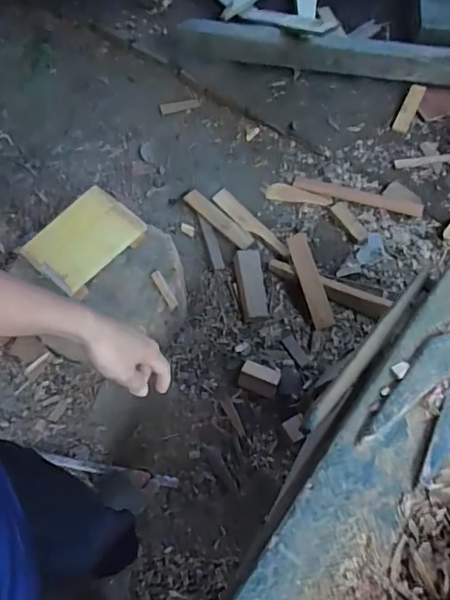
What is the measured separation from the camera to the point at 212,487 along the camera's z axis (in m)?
1.249

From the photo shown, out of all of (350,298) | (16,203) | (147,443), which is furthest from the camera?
(16,203)

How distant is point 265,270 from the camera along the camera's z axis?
59.13 inches

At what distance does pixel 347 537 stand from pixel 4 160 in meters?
1.615

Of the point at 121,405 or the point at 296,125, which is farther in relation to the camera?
the point at 296,125

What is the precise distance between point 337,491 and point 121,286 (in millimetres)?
815

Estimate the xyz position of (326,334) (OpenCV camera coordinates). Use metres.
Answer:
(0.285, 0.097, 1.425)

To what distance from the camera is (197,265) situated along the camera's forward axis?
5.114 ft

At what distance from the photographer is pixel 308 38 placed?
163.8cm

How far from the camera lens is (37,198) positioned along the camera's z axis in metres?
1.667

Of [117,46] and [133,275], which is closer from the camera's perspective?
[133,275]

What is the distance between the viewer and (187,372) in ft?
4.544

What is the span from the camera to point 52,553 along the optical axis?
1.545 feet

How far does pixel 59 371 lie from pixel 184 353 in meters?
0.331

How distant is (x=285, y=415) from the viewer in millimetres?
1325

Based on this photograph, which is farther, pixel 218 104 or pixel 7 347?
pixel 218 104

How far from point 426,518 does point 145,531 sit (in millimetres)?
774

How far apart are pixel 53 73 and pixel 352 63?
3.592ft

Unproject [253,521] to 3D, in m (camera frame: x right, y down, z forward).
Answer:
(0.068, 0.511, 1.200)

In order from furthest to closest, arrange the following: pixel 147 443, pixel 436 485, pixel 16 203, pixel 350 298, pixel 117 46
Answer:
pixel 117 46 → pixel 16 203 → pixel 350 298 → pixel 147 443 → pixel 436 485

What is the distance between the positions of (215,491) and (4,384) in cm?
62.2

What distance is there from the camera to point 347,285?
1469 millimetres

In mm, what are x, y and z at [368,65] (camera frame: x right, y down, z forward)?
(483, -790, 1678)
